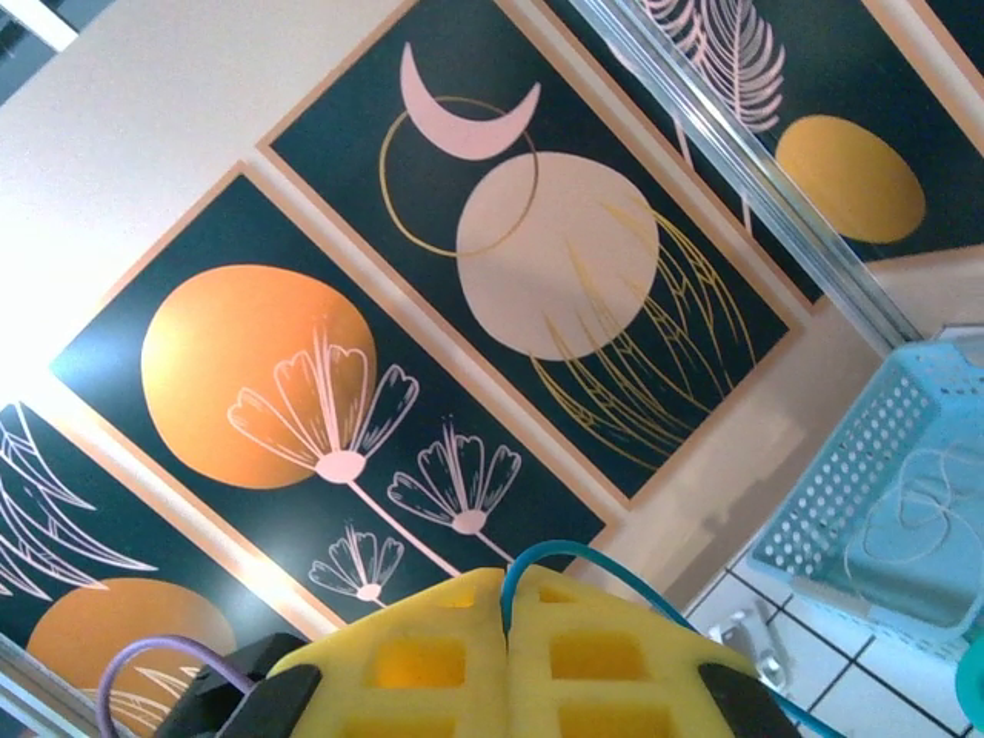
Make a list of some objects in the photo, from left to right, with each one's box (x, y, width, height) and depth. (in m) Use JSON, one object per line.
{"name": "metal pole", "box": [569, 0, 352, 354], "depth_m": 0.740}
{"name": "blue plastic basket", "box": [750, 343, 234, 315], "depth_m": 0.580}

